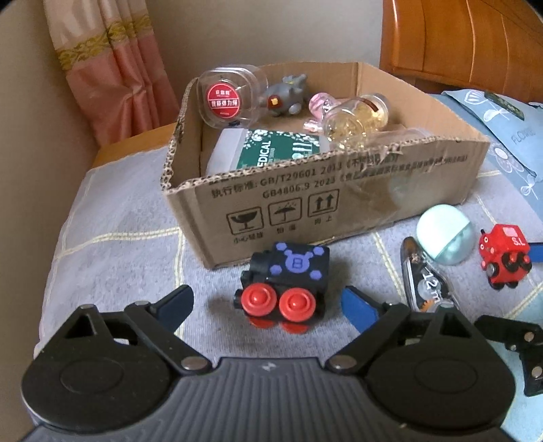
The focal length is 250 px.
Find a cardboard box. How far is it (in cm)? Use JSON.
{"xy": [230, 215], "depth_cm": 14.1}
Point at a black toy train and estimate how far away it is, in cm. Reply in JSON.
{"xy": [285, 279], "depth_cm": 14.0}
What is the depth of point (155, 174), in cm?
25.3
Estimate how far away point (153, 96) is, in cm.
53.6
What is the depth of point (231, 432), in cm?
3.7
